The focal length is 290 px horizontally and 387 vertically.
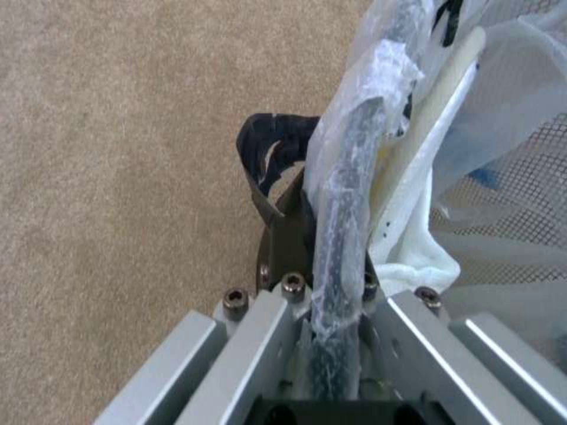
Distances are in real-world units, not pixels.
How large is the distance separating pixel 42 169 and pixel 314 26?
426mm

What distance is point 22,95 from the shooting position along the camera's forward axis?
36.8cm

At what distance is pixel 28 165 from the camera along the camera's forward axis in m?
0.344

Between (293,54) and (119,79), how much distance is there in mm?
260

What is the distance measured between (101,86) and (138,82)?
0.157 ft

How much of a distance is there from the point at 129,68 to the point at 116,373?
0.993 ft

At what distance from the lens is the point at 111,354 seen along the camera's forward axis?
308mm

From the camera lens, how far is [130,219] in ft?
1.142

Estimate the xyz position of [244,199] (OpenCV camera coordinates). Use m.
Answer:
(-0.051, -0.016, 0.383)

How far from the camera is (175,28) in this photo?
0.435 metres

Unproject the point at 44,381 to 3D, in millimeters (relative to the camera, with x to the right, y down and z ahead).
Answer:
(-245, 128, 290)

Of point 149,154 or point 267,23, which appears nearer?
point 149,154

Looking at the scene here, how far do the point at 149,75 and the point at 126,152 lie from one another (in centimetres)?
9.6

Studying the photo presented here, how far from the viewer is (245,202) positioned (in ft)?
1.251

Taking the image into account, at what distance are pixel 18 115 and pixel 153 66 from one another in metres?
0.172

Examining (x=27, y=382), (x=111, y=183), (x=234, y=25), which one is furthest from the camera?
(x=234, y=25)

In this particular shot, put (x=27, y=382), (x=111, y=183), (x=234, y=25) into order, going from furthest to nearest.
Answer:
(x=234, y=25), (x=111, y=183), (x=27, y=382)

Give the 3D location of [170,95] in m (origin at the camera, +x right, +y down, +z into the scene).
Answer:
(-0.158, -0.126, 0.403)

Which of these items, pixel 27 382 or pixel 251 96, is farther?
pixel 251 96

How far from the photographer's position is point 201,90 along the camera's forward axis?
0.415 m

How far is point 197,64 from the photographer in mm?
425

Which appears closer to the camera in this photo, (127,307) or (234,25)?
(127,307)

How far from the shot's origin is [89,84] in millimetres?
386
